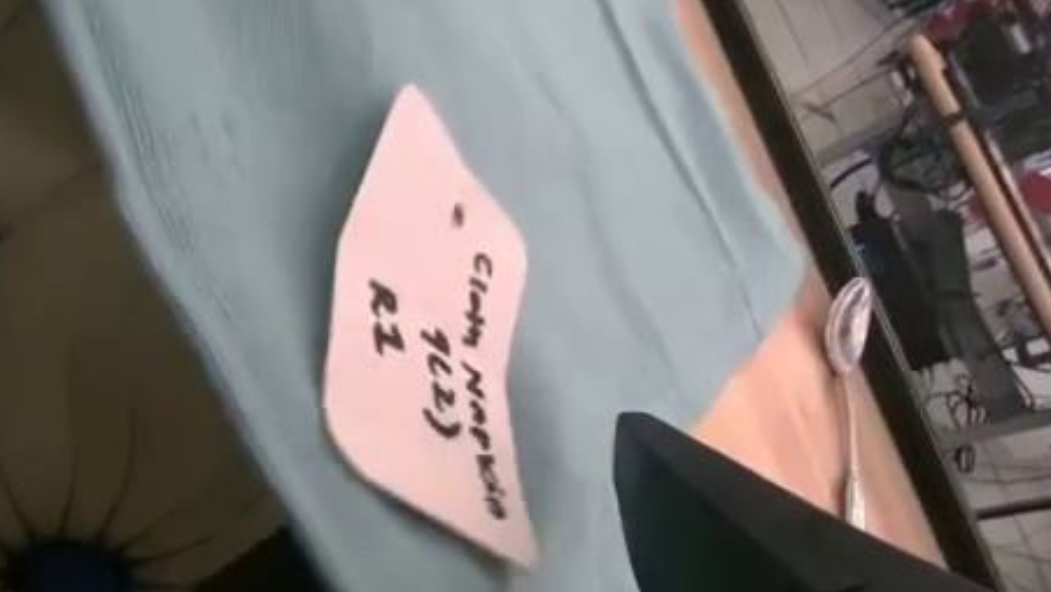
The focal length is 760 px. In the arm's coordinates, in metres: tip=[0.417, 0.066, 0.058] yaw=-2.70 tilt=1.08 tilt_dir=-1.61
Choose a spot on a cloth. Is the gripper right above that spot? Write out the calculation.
Cloth: at (192, 24)
Going straight down, the gripper lands at: (318, 520)
Error right in the image ≈ -0.050 m
Error up in the image ≈ 0.090 m
Image right, in the arm's axes = (cos(yaw), sin(yaw)) = (cos(-2.70), sin(-2.70)) = (-0.904, -0.427)
Image up, in the arm's axes = (-sin(yaw), cos(yaw)) = (0.427, -0.904)
Move = error right × image right + error up × image up = -0.050 × (-0.904, -0.427) + 0.090 × (0.427, -0.904) = (0.084, -0.060) m
New position = tip + move = (0.417, 0.066) + (0.084, -0.060) = (0.501, 0.006) m
Length of the move = √(0.084² + (-0.060)²) = 0.103 m
Lined up (within 0.02 m)? 0.103 ≥ 0.02, so no
